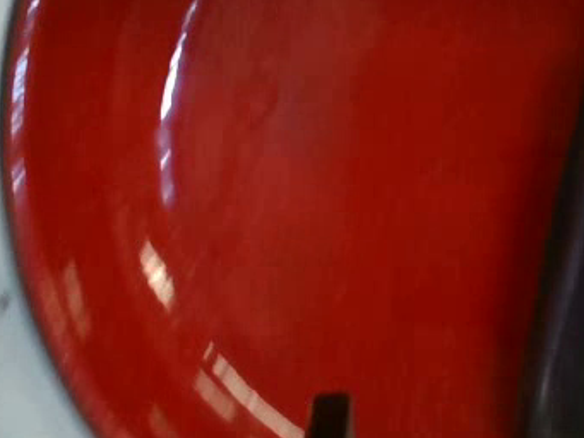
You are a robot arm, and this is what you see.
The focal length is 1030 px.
Does this frame include the red plate?
Yep
